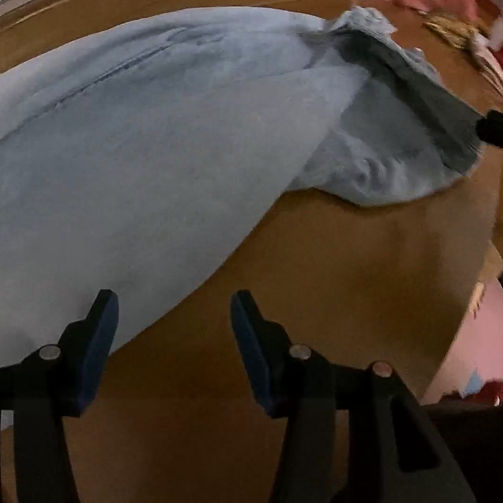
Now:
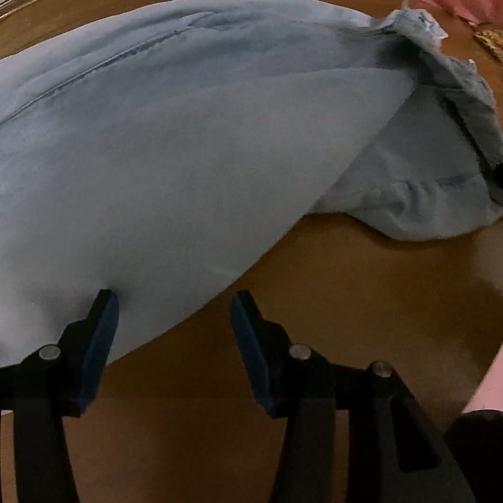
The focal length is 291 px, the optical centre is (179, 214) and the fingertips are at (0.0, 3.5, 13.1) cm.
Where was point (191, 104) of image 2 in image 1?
[178, 109]
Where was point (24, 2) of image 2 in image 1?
[7, 24]
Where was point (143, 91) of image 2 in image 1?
[136, 101]
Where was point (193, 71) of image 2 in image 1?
[179, 80]
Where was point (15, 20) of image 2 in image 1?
[0, 41]
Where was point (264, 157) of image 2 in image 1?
[244, 150]
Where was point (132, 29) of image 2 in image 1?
[114, 46]
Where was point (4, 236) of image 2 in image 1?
[13, 242]
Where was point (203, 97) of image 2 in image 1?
[188, 103]
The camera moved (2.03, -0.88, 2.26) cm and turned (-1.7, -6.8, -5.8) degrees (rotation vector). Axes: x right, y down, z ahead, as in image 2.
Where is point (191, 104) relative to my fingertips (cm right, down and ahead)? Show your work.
Same point in image 1: (178, 109)
Lens distortion: small
With the camera's turn undone = (178, 109) rotated by (1.7, 6.8, 5.8) degrees = (224, 100)
Disparity in x = 224 - 191 = 33 px
Pixels from centre = 224 - 179 = 45 px
Depth = (focal length * move right - pixels from centre * move ahead) / disparity = (291 * 2.03 - 45 * 2.26) / 33 = (590.73 - 101.7) / 33 = 489.03 / 33 = 14.8 cm
Right of the camera ~ 0.7 cm
Down from the camera ~ -5.9 cm
From the fingertips = (right, down, depth) - fingertips = (0.7, -5.9, 14.8) - (0.0, 3.5, 13.1) = (0.7, -9.4, 1.7) cm
Would the fingertips close on that exact spot? no
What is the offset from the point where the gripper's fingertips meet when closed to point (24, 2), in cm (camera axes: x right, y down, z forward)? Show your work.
Same point in image 1: (7, 24)
Lens distortion: too large to triangulate
Depth by eye ~ 17.5 cm
Right of the camera ~ -13.5 cm
Down from the camera ~ -18.5 cm
From the fingertips = (right, down, depth) - fingertips = (-13.5, -18.5, 17.5) - (0.0, 3.5, 13.1) = (-13.5, -22.0, 4.4) cm
Would the fingertips close on that exact spot? no
